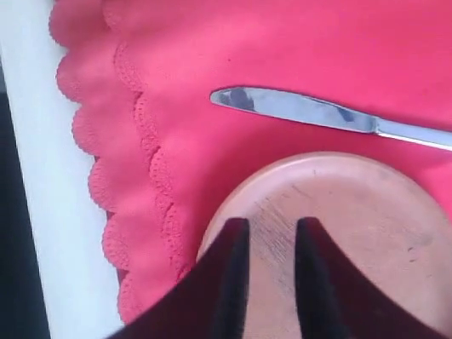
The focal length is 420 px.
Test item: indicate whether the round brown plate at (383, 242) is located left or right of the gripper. right
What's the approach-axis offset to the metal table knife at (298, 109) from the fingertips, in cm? ~14 centimetres
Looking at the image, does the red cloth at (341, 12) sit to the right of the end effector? yes
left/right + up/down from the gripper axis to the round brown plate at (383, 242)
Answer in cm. right by 6 centimetres / down by 6 centimetres
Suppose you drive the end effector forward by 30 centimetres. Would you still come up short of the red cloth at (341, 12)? no
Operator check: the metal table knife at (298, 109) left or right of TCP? right
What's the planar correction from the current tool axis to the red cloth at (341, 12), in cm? right by 5 centimetres / up by 5 centimetres
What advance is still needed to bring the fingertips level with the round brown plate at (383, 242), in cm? ~9 centimetres
